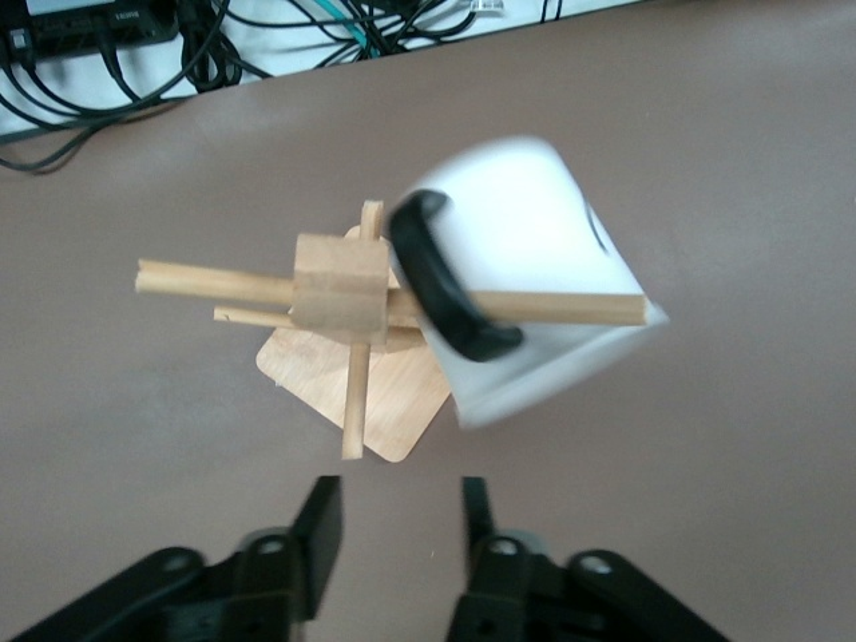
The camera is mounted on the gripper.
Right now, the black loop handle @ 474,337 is 6 cm from the gripper tips.
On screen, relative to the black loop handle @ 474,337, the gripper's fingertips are lower.
